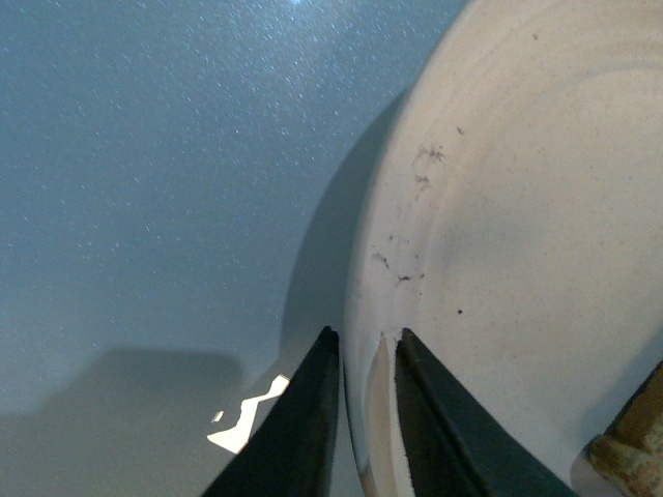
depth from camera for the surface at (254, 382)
4.4 in
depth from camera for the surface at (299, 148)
4.3 in
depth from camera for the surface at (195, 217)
4.1 in
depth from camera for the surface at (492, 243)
4.5 in
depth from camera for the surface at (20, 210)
3.8 in
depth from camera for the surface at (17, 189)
3.8 in
